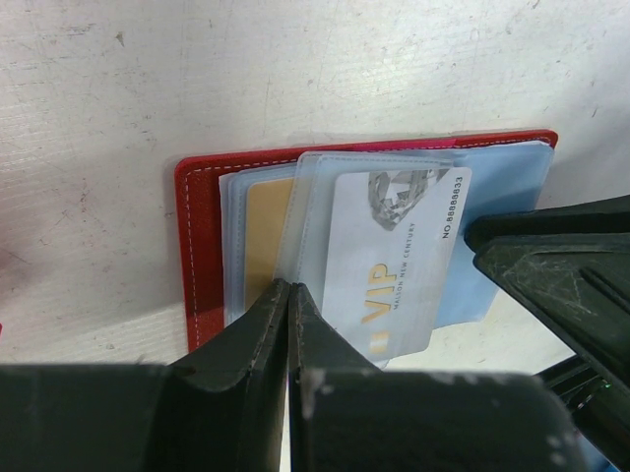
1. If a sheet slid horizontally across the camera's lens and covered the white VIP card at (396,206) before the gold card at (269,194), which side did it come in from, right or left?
right
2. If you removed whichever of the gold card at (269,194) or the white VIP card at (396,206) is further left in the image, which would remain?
the white VIP card
